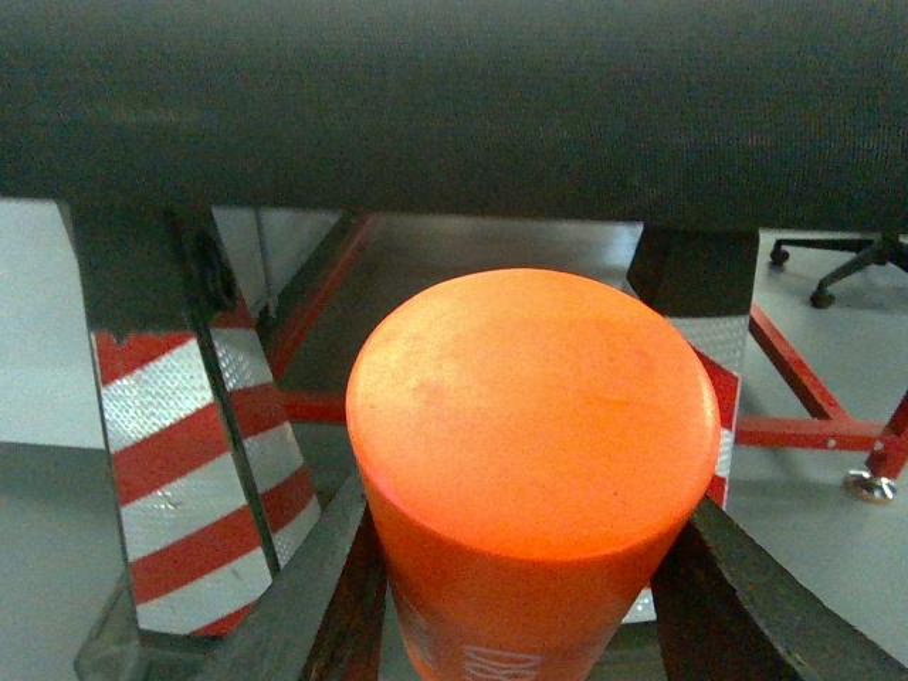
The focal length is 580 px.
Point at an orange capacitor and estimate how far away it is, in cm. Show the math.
Pixel: (534, 417)
Opposite edges: (362, 475), (711, 475)
Span in pixels = 711 - 362 = 349 px
Physical span ≈ 4.0 cm
Distance = focal length * physical span / span in pixels = 580 * 4.0 / 349 = 6.6 cm
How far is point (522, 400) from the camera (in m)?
0.07
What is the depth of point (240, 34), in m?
0.20
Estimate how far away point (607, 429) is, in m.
0.07
